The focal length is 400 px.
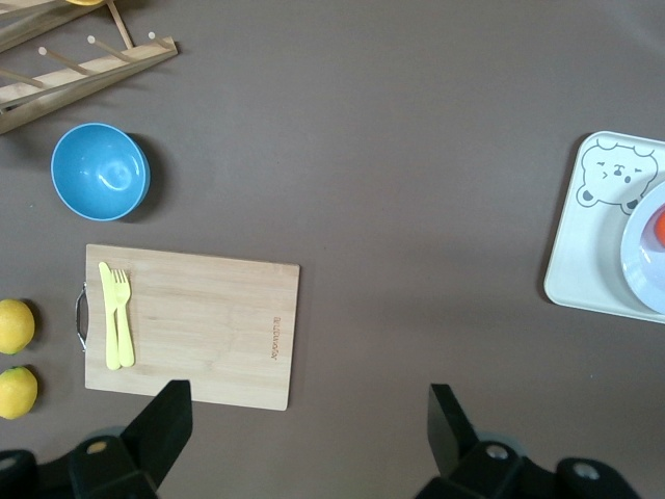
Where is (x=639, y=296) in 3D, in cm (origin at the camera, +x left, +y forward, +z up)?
(-46.8, 61.5, -6.6)

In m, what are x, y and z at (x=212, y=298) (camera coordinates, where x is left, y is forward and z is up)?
(0.189, 0.618, -0.069)

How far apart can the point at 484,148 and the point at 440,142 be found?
67 millimetres

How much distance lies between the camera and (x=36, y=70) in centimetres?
58.9

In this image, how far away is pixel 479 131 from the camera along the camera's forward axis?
594 mm

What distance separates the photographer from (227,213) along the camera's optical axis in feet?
2.012

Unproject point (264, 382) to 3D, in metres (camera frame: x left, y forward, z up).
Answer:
(0.113, 0.637, -0.203)

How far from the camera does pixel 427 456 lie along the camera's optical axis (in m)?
0.666

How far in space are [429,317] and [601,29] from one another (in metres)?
0.485

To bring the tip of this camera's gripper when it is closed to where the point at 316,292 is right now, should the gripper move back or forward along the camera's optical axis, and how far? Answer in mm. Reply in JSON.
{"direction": "forward", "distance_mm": 464}

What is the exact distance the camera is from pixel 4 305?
600mm

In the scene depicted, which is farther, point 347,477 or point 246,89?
point 347,477

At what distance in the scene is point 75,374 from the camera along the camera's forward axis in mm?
652

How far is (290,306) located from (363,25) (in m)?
0.424

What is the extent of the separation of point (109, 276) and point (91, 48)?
1.100ft

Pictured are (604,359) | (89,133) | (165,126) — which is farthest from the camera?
(604,359)

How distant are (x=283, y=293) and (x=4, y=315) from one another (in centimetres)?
41.4

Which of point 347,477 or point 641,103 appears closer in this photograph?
point 641,103

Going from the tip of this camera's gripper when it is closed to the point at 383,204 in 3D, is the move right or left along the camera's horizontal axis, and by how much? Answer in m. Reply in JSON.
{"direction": "right", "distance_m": 0.083}

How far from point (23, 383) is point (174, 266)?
0.994 feet

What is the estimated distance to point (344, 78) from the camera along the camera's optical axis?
1.917 feet

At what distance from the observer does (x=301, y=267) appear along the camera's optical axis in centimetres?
62.3

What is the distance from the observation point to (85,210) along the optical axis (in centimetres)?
57.1

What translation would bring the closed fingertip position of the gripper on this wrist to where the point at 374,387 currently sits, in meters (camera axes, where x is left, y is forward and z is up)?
(-0.073, 0.485, -0.153)

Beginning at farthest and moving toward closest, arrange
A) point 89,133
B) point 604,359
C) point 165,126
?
point 604,359, point 165,126, point 89,133

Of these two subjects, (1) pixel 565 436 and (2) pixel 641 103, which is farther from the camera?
(1) pixel 565 436

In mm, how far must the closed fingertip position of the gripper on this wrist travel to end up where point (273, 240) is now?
469
